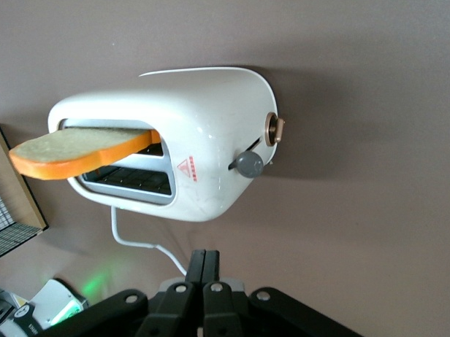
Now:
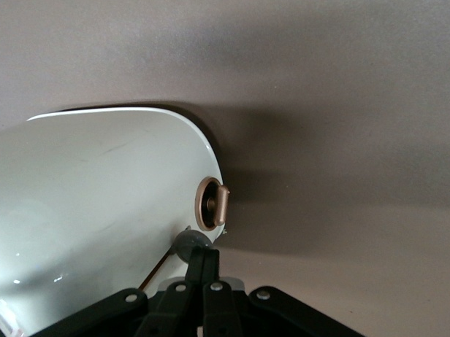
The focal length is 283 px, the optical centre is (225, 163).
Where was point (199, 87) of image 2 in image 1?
[268, 56]
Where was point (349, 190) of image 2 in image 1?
[362, 127]
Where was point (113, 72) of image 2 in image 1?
[208, 44]
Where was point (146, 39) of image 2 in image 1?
[236, 23]
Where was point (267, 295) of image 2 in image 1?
on the gripper
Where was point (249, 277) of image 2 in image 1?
[284, 197]
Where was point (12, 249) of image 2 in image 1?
[196, 111]
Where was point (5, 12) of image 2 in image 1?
[137, 1]
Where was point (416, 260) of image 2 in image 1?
[403, 178]
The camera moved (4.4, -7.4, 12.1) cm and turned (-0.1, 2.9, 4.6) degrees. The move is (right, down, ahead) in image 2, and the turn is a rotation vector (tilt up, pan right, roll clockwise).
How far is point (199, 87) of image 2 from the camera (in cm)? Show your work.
In image 1: (268, 56)
Lens distortion: small
Without the rotation = (268, 56) rotated by (0.1, -2.9, -4.6) degrees = (245, 54)
Shift in x = 245 − 199 = 46 px
Pixels from centre = 245 − 225 = 20 px
Depth = (focal length × move right − pixels from centre × move ahead) / shift = (283 × 4.4 − 20 × 12.1) / 46 = (1245.2 − 242) / 46 = 1003.2 / 46 = 21.8 cm
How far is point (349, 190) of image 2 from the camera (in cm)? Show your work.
In image 1: (362, 127)
Lens distortion: small
Without the rotation = (362, 127) rotated by (0.1, -2.9, -4.6) degrees = (342, 117)
Shift in y = 117 − 190 = -73 px
Pixels from centre = 117 − 163 = -46 px
Depth = (focal length × move down − pixels from centre × move ahead) / shift = (283 × (-7.4) − (-46) × 12.1) / (-73) = (-2094.2 − (-556.6)) / (-73) = -1537.6 / (-73) = 21.1 cm
